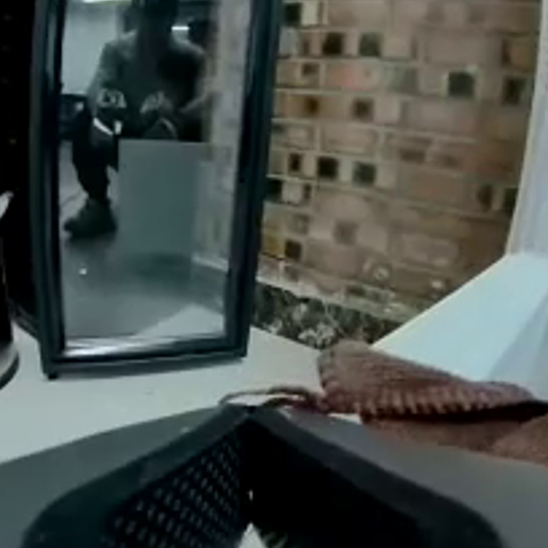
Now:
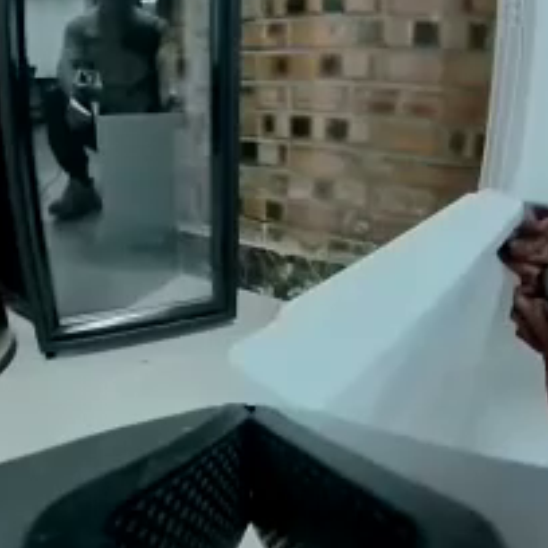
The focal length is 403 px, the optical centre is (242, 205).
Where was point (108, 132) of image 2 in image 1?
[130, 156]
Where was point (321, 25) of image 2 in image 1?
[355, 68]
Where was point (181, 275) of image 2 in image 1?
[192, 307]
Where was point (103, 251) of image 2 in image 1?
[115, 274]
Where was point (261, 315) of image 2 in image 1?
[272, 355]
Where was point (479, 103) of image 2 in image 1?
[511, 158]
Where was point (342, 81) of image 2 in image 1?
[373, 126]
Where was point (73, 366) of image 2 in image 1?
[75, 390]
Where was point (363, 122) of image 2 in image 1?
[391, 168]
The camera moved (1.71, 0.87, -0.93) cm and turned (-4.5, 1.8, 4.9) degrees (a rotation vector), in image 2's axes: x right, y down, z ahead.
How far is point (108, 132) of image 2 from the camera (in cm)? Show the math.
In image 1: (130, 156)
Lens distortion: small
Without the rotation = (130, 156) rotated by (4.5, -1.8, -4.9) degrees = (110, 133)
Disparity in x = 110 - 108 = 2 px, too small to triangulate
Estimated depth ≈ 63.4 cm
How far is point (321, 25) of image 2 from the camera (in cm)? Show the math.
In image 1: (355, 68)
Lens distortion: too large to triangulate
Estimated depth ≈ 71.5 cm
